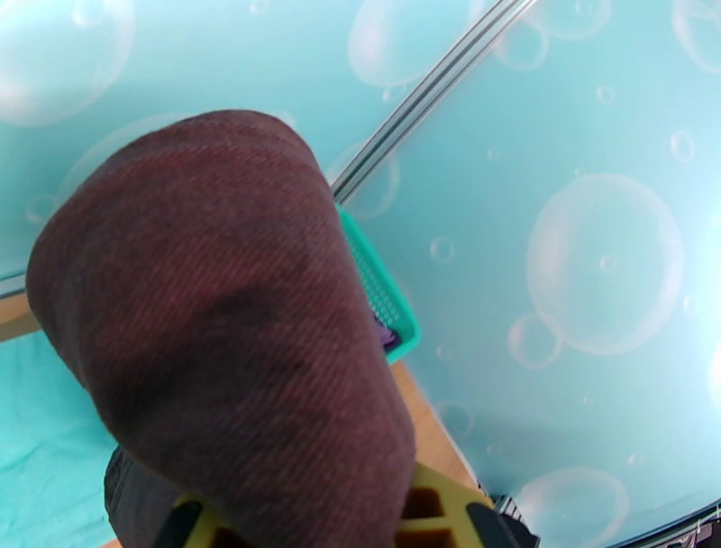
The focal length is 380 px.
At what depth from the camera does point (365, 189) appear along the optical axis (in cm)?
71.4

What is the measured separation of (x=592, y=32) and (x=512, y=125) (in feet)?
0.739

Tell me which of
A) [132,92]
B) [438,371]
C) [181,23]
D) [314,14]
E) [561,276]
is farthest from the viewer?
[438,371]

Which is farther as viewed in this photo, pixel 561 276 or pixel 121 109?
pixel 561 276

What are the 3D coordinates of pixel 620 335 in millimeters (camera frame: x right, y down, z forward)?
(446, 91, 461)

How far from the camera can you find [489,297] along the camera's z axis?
0.605 metres

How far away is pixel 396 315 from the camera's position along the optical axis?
1.911 feet

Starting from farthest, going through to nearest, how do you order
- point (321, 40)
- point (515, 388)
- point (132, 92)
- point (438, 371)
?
1. point (438, 371)
2. point (515, 388)
3. point (321, 40)
4. point (132, 92)

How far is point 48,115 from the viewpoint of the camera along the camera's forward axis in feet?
0.803

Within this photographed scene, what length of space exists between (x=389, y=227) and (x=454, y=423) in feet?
1.370

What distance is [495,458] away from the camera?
663 millimetres

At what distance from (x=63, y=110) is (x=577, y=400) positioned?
82.0cm

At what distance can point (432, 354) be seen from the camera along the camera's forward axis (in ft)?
2.329

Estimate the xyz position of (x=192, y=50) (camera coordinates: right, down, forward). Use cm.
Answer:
(-14.5, -22.4, 30.0)

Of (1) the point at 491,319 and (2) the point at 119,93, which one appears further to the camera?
(1) the point at 491,319

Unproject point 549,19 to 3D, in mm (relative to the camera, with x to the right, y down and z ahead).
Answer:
(327, -401, 400)

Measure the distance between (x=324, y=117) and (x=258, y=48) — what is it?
0.643ft

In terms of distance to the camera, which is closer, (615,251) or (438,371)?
(615,251)

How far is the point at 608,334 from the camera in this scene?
475 millimetres

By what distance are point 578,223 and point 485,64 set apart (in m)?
0.291

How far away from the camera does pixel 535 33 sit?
425 millimetres

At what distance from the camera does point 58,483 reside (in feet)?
0.824

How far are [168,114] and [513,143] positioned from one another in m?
0.487
